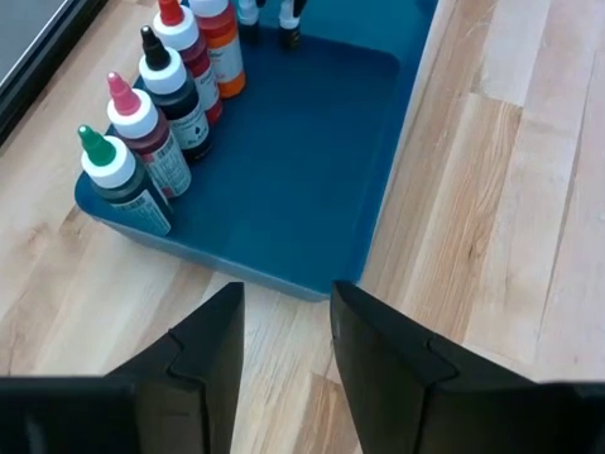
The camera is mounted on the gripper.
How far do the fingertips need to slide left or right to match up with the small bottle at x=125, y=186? Left 85 mm.
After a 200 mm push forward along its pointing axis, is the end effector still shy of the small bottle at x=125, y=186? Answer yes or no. No.
